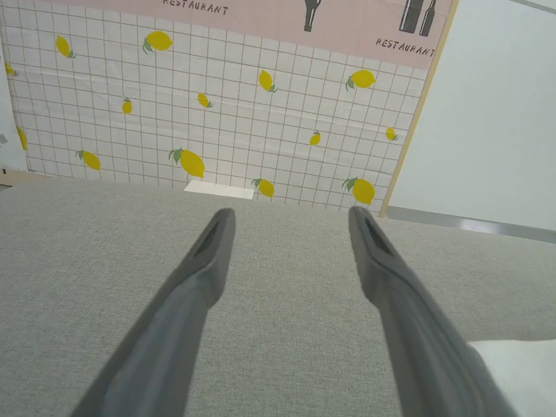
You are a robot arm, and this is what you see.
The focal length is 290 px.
<question>Farther one, the surface at x=414, y=177 or the pink wall banner at pixel x=259, y=10?</question>
<answer>The surface at x=414, y=177</answer>
<question>Could you work out the distance between the surface at x=368, y=115 and the pink wall banner at pixel x=259, y=10?</question>
<answer>436 millimetres</answer>
<question>Estimate the distance from the camera to the surface at x=455, y=73.</question>
<answer>984 millimetres</answer>
<question>Along the viewing direction, how far away is the surface at x=213, y=319?</question>
<answer>274 millimetres</answer>
